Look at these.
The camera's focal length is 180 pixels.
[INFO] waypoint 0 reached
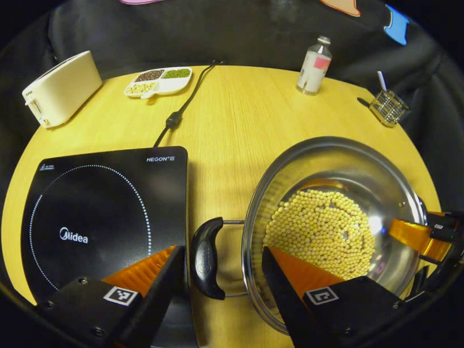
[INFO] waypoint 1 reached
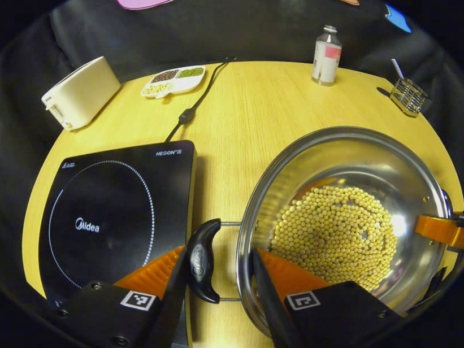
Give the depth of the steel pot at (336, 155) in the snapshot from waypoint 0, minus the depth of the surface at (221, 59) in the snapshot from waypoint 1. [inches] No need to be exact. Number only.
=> -8
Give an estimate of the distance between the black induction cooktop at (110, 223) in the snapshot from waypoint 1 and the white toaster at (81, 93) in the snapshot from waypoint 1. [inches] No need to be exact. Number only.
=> 16
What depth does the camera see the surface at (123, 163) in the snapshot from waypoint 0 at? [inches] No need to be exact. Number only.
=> 7
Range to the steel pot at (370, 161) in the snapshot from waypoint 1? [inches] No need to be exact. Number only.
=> 7
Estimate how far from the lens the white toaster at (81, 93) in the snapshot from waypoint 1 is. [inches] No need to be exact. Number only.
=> 11
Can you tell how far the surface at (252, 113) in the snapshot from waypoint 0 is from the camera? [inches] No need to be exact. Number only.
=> 12
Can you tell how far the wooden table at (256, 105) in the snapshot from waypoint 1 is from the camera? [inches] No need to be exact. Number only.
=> 12
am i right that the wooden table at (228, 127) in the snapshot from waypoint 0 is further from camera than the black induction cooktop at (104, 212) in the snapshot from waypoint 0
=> Yes
